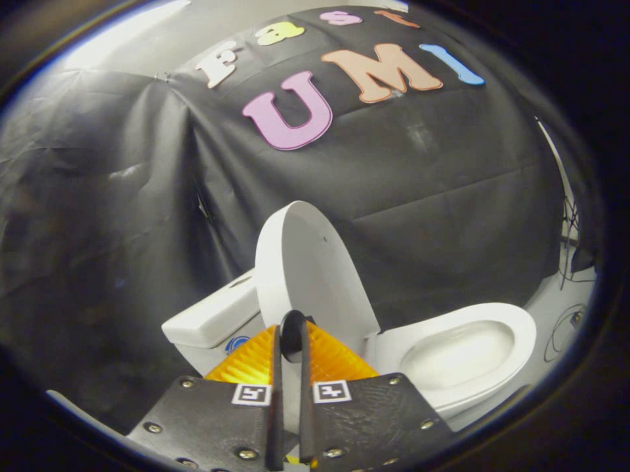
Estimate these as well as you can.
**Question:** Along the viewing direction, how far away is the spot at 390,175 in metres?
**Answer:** 0.628

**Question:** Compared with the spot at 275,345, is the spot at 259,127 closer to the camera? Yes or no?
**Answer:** no

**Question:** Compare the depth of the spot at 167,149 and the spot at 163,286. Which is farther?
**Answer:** spot at 167,149

